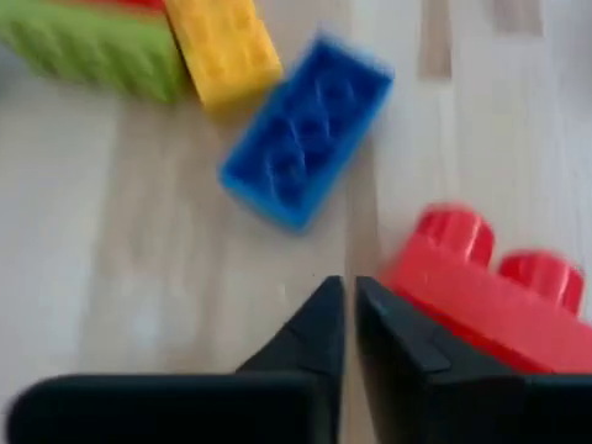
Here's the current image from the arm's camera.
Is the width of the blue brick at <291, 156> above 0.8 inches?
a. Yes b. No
a
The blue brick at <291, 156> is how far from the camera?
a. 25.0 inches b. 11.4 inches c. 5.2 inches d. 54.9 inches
c
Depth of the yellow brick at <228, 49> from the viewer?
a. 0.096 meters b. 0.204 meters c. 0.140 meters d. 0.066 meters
c
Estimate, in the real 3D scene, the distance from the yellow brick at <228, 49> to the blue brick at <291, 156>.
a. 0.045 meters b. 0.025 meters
a
